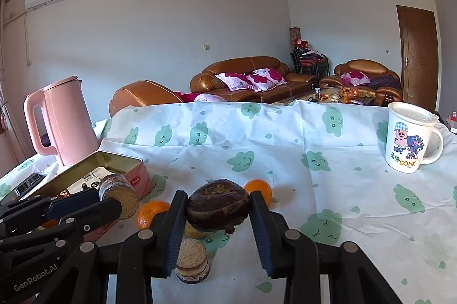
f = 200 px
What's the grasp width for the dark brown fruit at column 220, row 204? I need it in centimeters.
3.4 cm
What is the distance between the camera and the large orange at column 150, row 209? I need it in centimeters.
19.8 cm
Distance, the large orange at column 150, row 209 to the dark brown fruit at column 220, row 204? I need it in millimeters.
125 mm
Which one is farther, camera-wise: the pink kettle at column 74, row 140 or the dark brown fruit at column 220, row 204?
The pink kettle
